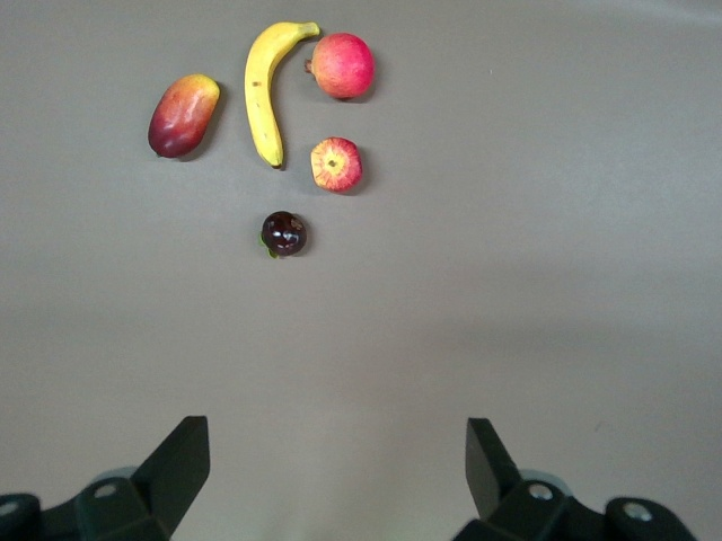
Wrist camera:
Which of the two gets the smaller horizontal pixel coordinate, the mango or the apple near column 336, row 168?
the mango
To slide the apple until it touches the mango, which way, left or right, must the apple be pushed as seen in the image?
left
